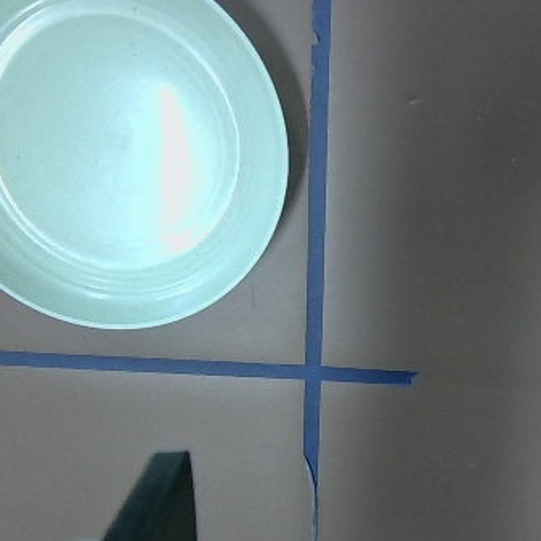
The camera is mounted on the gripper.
Prompt: gripper to the plate seen at (x=98, y=130): go left or go right?
Response: Left

Prompt: Find the distance between the plate seen at (x=98, y=130) and the camera.
Response: About 40.2 centimetres

